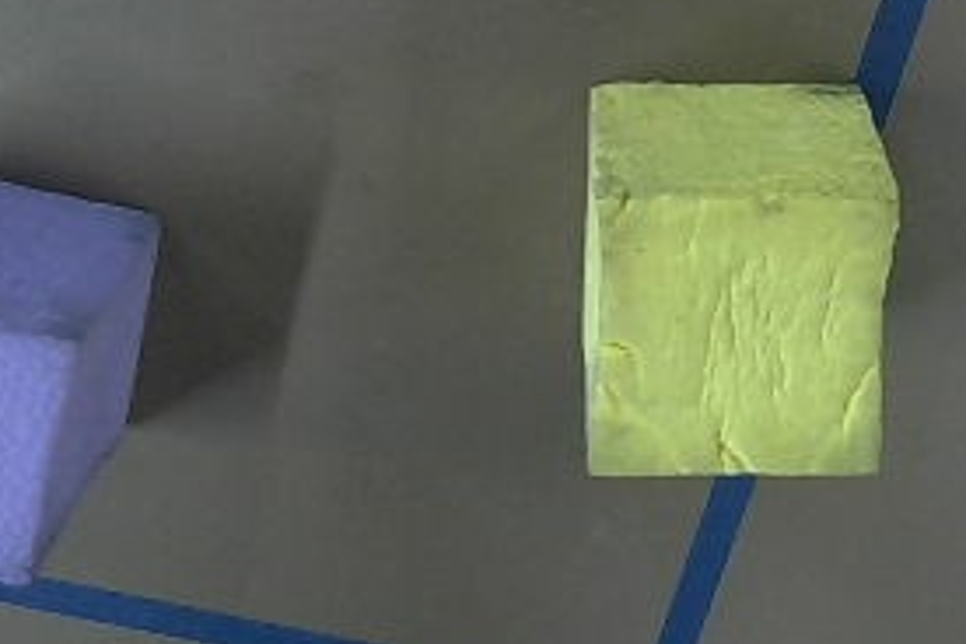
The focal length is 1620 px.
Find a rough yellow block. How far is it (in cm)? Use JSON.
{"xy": [743, 201], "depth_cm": 30.0}
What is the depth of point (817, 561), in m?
0.40
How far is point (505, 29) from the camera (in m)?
0.35
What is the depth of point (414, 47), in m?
0.35
